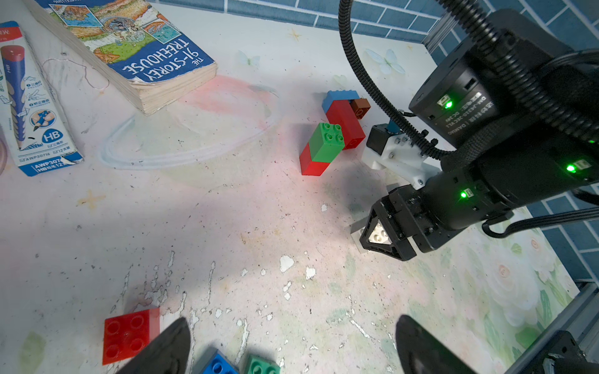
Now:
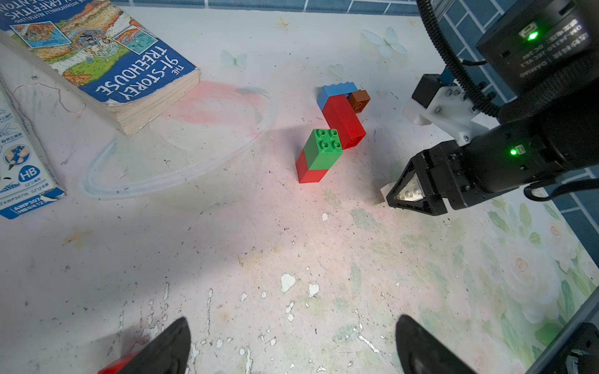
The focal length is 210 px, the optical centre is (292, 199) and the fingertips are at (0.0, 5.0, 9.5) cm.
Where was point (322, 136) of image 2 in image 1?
[327, 129]
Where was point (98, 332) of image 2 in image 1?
[103, 290]
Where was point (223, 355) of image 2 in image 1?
[221, 324]
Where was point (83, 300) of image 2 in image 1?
[91, 258]
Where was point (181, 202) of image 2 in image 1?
[191, 180]
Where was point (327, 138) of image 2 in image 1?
[331, 131]
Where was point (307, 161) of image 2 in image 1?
[311, 153]
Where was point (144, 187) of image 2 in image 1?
[157, 162]
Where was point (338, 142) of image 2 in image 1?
[342, 136]
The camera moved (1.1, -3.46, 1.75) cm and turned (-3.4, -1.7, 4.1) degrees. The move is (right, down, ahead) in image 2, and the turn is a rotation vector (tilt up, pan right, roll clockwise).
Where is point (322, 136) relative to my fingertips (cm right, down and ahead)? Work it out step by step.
In image 1: (327, 129)
Lens distortion: small
Corrected for the turn = (327, 129) rotated by (3.4, 1.7, -4.1) degrees = (329, 112)
Shift in y = 112 - 136 = -24 px
Pixels from centre = 112 - 199 = -87 px
Depth = (focal length · move down - pixels from centre · move ahead) / shift = (210 · (-3.46) - (-87) · 1.75) / (-24) = (-726.6 - (-152.25)) / (-24) = -574.35 / (-24) = 23.9 cm
Right of the camera ≈ 3.4 cm
Down from the camera ≈ -6.8 cm
Offset = (right, down, depth) - fingertips = (3.4, -6.8, 23.9) - (0.0, 5.0, 9.5) = (3.4, -11.8, 14.4) cm
Would the fingertips close on that exact spot? no
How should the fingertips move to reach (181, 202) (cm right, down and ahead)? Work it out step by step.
In image 1: (191, 180)
Lens distortion: small
Corrected for the turn = (191, 180) rotated by (3.4, 1.7, -4.1) degrees = (196, 175)
Shift in y = 175 - 202 = -27 px
Pixels from centre = 175 - 199 = -24 px
Depth = (focal length · move down - pixels from centre · move ahead) / shift = (210 · (-3.46) - (-24) · 1.75) / (-27) = (-726.6 - (-42)) / (-27) = -684.6 / (-27) = 25.4 cm
Right of the camera = (x - centre x) · depth / focal length = (181 - 292) · 25.4 / 210 = -13.4 cm
Down from the camera = (y - centre y) · depth / focal length = (202 - 199) · 25.4 / 210 = 0.4 cm
Offset = (right, down, depth) - fingertips = (-13.4, 0.4, 25.4) - (0.0, 5.0, 9.5) = (-13.4, -4.6, 15.9) cm
Would the fingertips close on that exact spot? no
